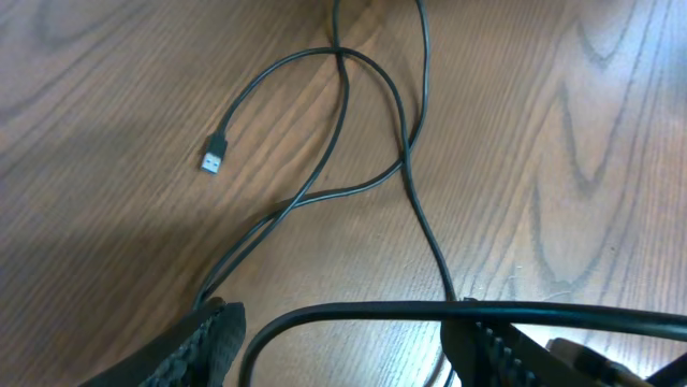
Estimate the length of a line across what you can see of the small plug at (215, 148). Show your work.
Actual span ≈ 3.1 cm
Opposite edges: (208, 171), (220, 134)
Apparent span = sqrt((220 - 208)^2 + (171 - 134)^2) = 39 px
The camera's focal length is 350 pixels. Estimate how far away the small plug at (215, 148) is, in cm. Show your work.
Depth = focal length * actual span / apparent span = 350 * 3.1 / 39 = 27.8 cm
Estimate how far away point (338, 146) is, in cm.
29.0
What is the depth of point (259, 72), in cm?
30.3
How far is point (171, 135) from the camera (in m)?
0.278
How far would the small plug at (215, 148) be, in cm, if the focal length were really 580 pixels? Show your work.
Depth = focal length * actual span / apparent span = 580 * 3.1 / 39 = 46.1 cm
